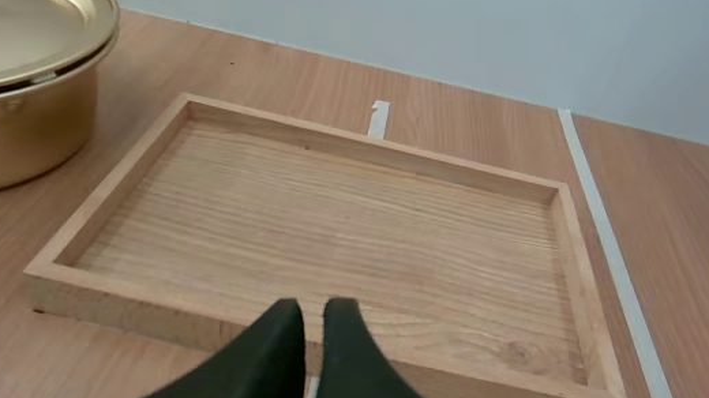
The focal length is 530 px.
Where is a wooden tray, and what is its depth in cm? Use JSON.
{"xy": [74, 278], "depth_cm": 22.1}
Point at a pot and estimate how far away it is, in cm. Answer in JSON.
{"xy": [4, 77], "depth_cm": 23.7}
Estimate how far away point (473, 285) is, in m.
0.282
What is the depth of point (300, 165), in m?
0.333
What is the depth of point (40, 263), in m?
0.223
